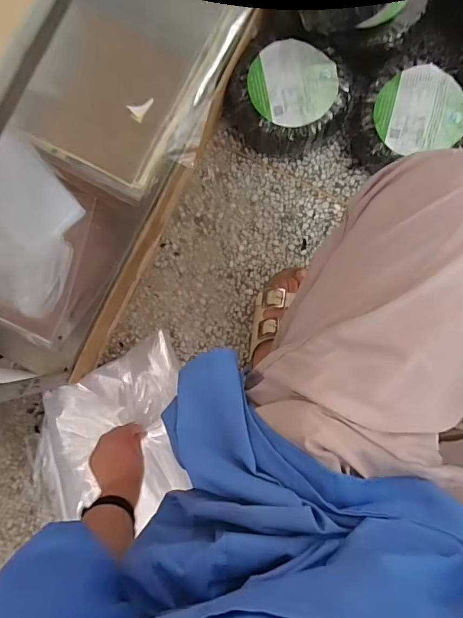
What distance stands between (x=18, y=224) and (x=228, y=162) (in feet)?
1.255

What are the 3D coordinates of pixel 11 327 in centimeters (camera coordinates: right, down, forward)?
(-35.1, 2.9, 64.1)

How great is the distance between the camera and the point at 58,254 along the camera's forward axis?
0.647 meters

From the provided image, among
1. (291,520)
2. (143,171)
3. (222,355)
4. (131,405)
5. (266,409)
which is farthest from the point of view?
(131,405)

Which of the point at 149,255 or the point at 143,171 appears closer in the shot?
the point at 143,171

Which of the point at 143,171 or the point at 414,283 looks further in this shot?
the point at 143,171

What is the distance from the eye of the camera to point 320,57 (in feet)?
2.255

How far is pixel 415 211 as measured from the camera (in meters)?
0.313

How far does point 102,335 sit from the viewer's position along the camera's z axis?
0.711 metres

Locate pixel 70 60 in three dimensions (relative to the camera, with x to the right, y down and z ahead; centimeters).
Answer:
(-25.1, -38.7, 62.6)

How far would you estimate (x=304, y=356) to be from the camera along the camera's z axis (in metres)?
0.326

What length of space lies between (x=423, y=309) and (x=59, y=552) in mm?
363

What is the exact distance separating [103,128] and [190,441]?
1.723 feet

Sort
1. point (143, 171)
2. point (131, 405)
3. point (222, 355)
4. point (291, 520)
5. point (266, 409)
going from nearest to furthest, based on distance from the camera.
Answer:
point (291, 520) < point (266, 409) < point (222, 355) < point (143, 171) < point (131, 405)

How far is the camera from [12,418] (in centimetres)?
75.9

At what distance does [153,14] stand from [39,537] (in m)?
0.761

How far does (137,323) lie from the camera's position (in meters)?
0.756

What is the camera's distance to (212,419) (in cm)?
36.3

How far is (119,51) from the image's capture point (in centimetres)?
66.4

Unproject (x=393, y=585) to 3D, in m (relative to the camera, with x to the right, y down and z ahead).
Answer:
(0.088, 0.150, 0.218)

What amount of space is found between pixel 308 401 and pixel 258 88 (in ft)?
1.879

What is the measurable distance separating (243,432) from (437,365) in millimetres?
165
